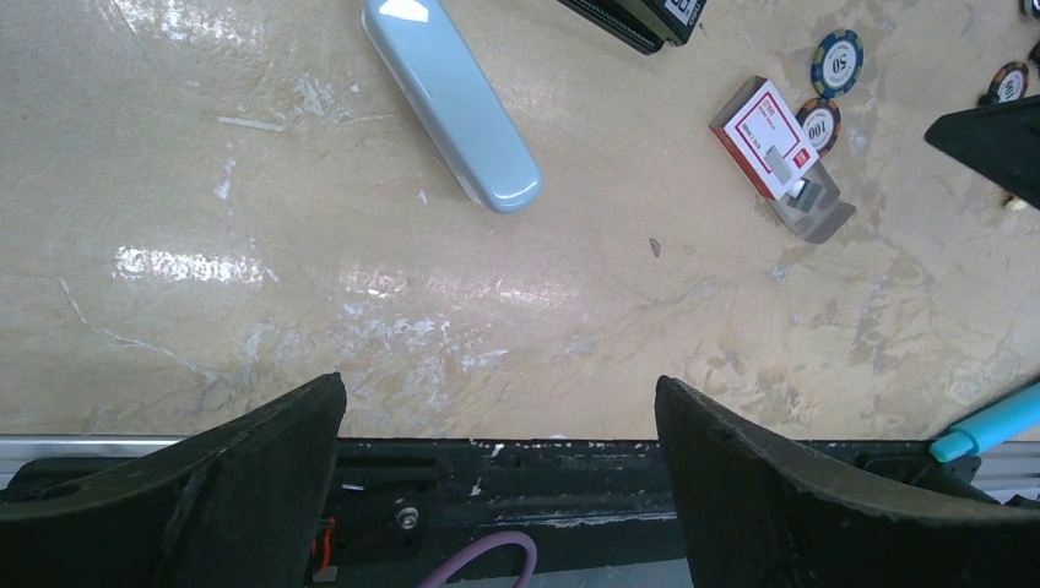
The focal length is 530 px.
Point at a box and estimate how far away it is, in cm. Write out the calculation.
Location: (756, 128)
Endpoints: (737, 161), (794, 117)
Span in the image = √((794 − 737)² + (161 − 117)²) = 72 px
Physical span ≈ 4.1 cm
Depth = focal length × physical span / span in the image = 530 × 4.1 / 72 = 30.2 cm
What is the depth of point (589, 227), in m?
0.308
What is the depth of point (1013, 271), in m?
0.484
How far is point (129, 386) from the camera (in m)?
0.249
